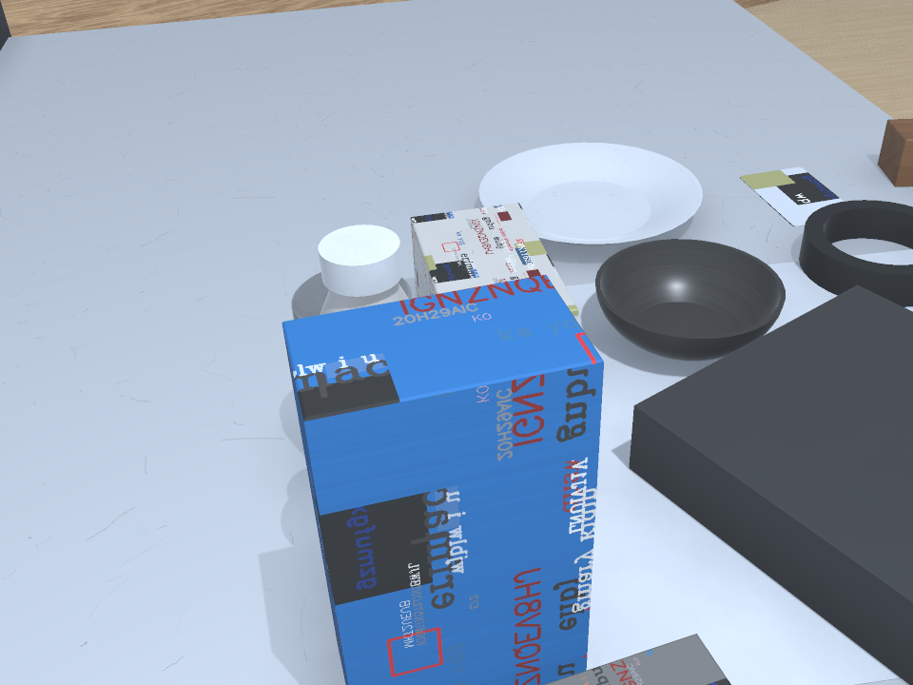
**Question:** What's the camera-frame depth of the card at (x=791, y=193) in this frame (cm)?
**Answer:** 75.8 cm

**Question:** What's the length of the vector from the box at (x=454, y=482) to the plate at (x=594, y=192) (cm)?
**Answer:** 48.4 cm

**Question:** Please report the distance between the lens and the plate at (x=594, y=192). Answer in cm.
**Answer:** 76.5 cm

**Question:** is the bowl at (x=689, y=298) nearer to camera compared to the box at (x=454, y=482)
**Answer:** No

